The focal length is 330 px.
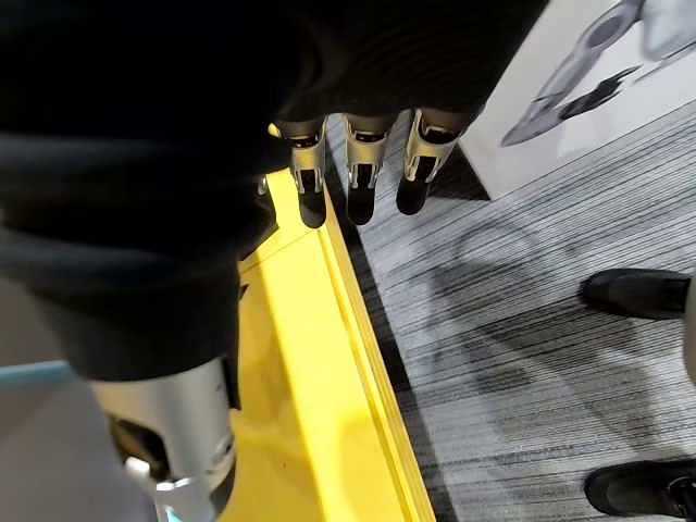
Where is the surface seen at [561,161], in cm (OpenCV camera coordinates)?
(32.3, -16.4, 46.7)

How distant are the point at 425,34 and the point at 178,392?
7.5 cm

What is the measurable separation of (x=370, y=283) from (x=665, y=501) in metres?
0.520

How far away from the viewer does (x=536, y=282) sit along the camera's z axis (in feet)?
1.647

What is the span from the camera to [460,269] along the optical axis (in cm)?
56.3

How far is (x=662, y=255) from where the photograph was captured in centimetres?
42.6

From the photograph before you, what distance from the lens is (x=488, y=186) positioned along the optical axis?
471 mm

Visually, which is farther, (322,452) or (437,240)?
(437,240)

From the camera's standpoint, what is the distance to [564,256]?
1.591ft

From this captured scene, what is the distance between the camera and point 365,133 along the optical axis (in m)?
0.112

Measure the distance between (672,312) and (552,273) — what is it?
141 mm

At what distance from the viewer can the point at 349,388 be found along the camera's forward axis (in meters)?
0.440

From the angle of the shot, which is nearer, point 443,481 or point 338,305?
point 338,305

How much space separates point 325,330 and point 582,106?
389 millimetres

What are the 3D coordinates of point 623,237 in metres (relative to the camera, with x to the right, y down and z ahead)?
(0.398, -0.053, 0.450)

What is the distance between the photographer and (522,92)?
0.282 m

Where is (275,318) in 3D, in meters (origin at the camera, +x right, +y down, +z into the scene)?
(-0.096, 0.067, 0.507)

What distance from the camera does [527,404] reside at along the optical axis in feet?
1.665

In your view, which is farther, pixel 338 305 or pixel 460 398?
pixel 460 398

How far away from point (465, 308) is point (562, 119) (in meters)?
0.310

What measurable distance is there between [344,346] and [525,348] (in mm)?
292
